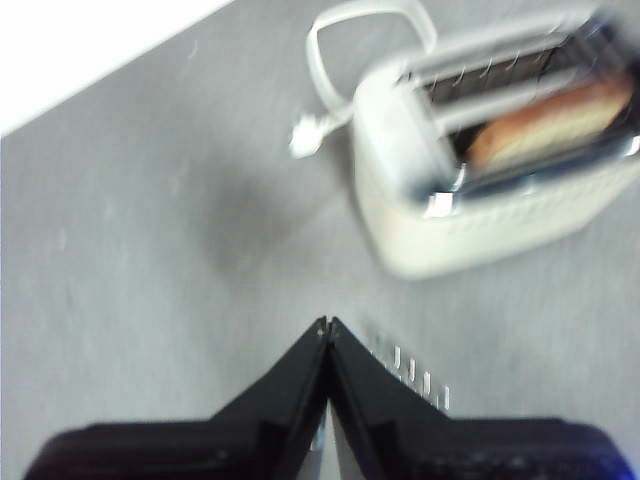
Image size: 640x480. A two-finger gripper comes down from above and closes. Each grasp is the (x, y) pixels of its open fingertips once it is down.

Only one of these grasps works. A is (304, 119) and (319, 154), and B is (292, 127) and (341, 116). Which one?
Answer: A

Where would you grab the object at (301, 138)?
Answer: [[303, 117], [309, 161]]

